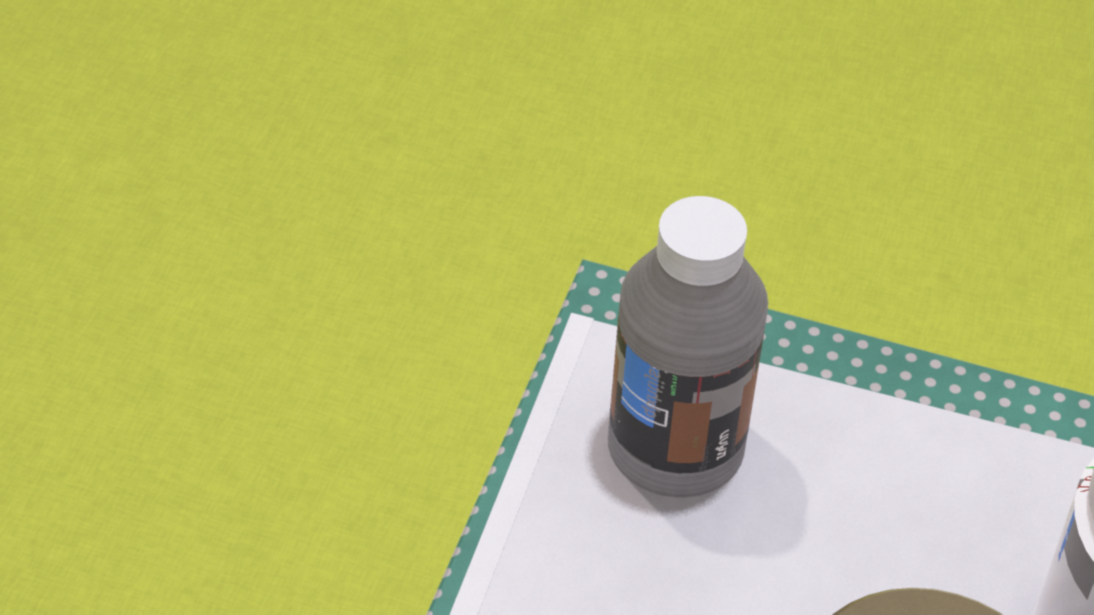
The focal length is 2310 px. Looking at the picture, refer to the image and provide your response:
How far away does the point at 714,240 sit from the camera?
786 millimetres

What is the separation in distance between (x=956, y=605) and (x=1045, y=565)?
0.157 meters

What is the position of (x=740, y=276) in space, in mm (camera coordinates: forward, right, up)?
(799, 67, 11)

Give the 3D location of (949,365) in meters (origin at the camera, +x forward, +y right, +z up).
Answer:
(1.267, 0.221, -0.032)

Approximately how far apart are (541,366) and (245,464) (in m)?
0.841

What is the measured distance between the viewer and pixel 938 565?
33.30 inches

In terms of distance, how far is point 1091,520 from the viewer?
2.459 feet

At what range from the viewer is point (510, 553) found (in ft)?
2.765

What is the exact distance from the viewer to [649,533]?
851 millimetres

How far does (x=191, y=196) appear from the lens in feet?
7.420

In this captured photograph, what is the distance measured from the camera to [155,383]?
2105mm

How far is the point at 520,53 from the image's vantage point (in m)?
2.413

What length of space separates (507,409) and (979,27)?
731 mm

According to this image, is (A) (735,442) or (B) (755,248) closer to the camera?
(A) (735,442)

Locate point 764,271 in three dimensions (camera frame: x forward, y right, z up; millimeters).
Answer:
(2222, 210, 35)

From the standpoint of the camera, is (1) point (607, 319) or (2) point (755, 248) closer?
(1) point (607, 319)

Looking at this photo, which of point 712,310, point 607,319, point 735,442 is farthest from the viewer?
point 607,319

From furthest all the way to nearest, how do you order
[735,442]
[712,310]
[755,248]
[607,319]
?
1. [755,248]
2. [607,319]
3. [735,442]
4. [712,310]

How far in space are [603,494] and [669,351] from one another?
85mm

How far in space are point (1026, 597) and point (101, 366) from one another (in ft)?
4.612

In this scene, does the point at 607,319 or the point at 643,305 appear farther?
the point at 607,319

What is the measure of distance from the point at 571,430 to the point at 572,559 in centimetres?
5.9

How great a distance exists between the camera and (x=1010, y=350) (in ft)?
7.107
